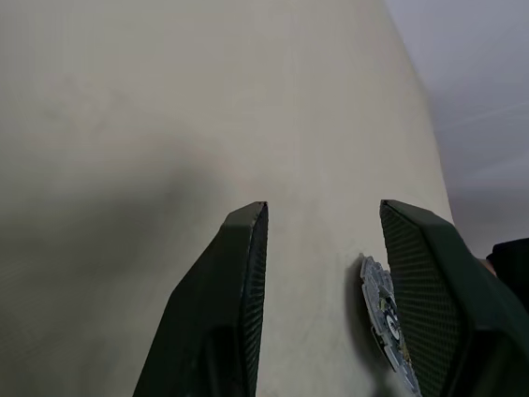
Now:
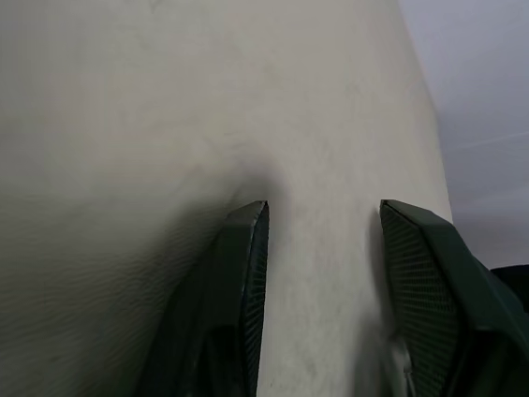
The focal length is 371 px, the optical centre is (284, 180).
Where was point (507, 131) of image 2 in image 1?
[495, 93]
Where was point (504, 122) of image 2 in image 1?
[490, 84]
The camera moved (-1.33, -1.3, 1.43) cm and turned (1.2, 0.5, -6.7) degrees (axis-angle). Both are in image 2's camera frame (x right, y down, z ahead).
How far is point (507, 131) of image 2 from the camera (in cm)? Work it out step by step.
Same point in image 1: (495, 93)
Lens distortion: small
Without the rotation = (495, 93) rotated by (-1.2, -0.5, 6.7) degrees = (498, 126)
Parallax in x = 498 - 507 = -9 px, too small to triangulate
Depth ~ 84.0 cm
